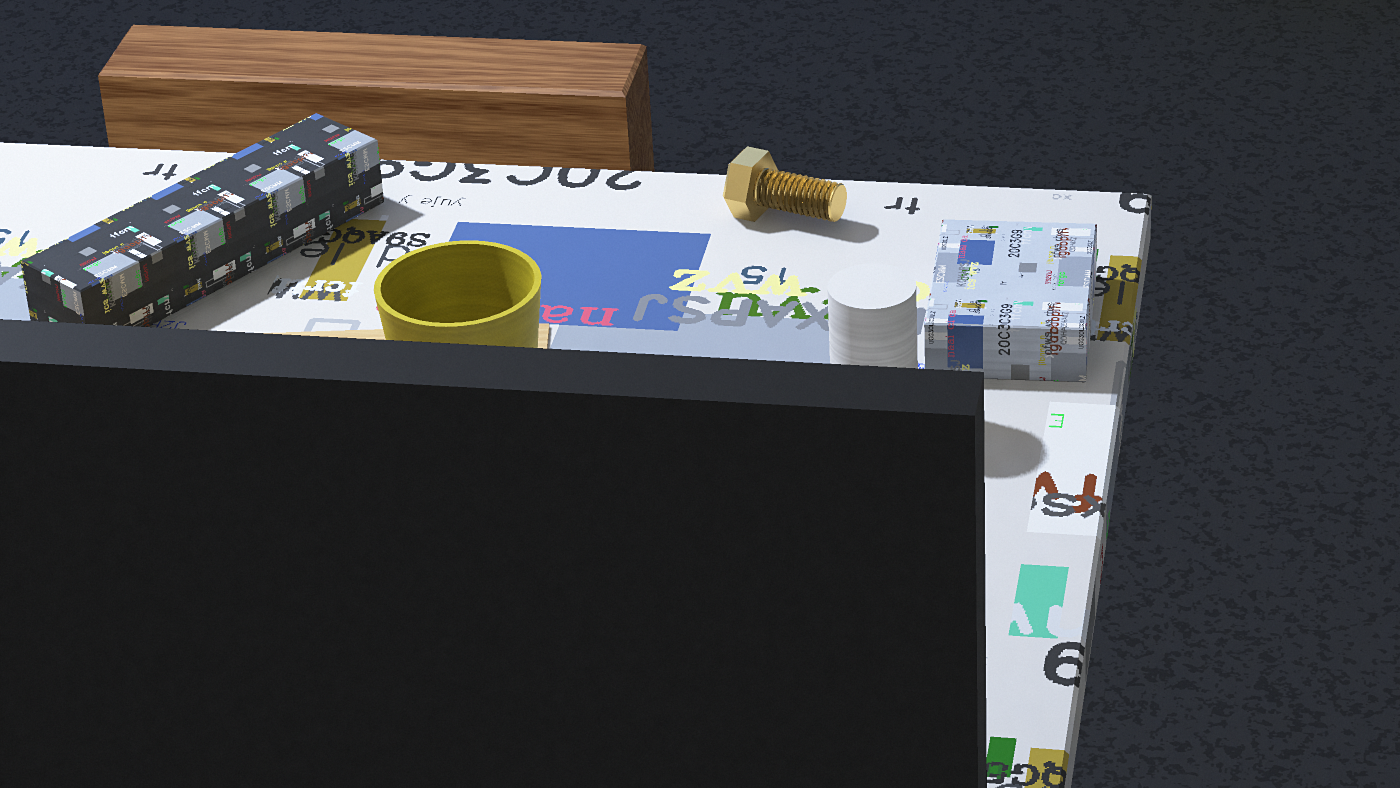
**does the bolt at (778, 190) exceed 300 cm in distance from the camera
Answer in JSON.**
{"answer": false}

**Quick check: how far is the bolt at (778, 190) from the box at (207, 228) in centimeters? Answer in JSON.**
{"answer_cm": 28}

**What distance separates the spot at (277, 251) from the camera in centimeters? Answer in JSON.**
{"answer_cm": 178}

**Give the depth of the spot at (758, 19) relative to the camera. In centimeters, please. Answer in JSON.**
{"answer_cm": 384}

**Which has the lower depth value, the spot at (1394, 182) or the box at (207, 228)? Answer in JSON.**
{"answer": "box at (207, 228)"}

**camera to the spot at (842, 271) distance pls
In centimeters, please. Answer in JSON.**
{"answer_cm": 161}

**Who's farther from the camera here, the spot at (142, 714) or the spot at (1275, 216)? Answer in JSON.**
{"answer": "spot at (1275, 216)"}

